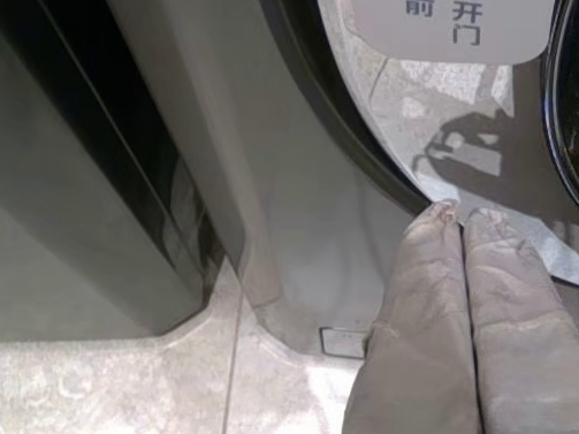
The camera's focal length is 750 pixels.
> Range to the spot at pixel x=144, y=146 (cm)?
47.8cm or so.
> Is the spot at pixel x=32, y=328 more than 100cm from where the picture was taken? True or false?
False
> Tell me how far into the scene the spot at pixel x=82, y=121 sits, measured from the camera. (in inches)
The spot at pixel x=82, y=121 sits about 15.6in away.
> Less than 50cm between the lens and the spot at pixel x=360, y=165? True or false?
True
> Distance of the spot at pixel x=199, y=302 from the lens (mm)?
Estimated at 712mm.
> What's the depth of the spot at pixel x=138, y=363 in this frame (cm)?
Around 73.1cm.
